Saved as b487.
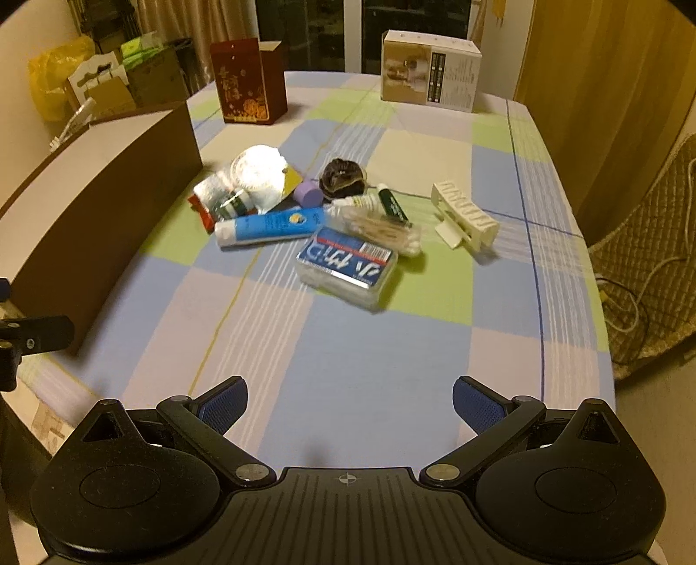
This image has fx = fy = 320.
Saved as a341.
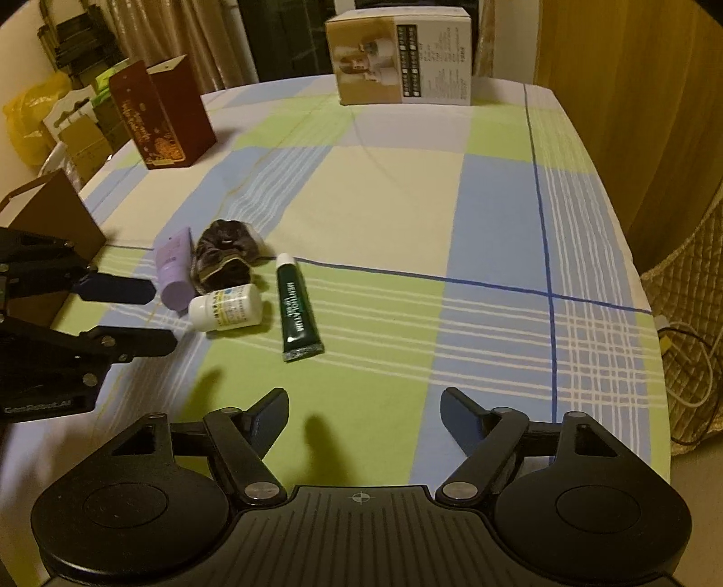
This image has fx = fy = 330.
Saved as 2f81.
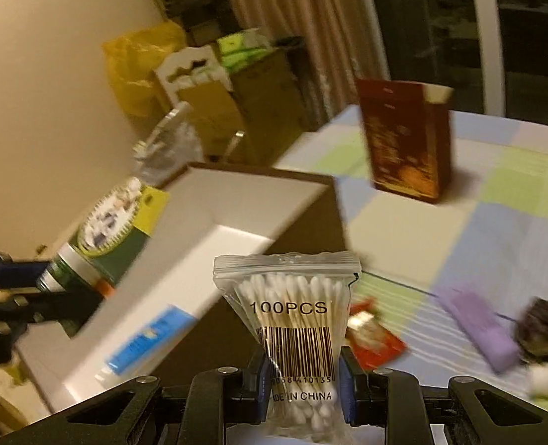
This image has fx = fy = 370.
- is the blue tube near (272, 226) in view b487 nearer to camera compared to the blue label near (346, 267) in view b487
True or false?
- false
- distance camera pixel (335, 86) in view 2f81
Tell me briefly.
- Maybe 168 cm.
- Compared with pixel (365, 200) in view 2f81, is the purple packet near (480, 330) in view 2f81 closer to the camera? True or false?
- true
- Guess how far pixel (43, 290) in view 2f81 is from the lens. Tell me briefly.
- 19 cm.
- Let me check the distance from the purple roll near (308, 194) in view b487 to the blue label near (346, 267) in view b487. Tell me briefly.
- Roughly 12 cm.
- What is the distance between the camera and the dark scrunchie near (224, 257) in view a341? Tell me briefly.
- Depth: 22 cm.
